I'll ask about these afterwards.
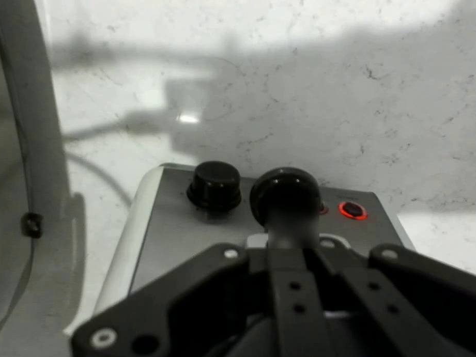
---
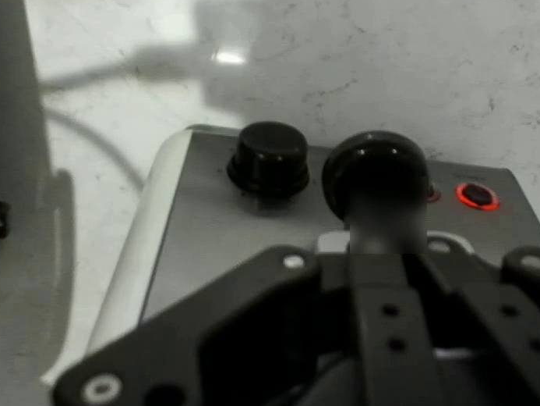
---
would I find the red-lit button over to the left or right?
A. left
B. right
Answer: B.
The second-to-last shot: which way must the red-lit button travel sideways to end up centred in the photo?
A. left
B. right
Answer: A.
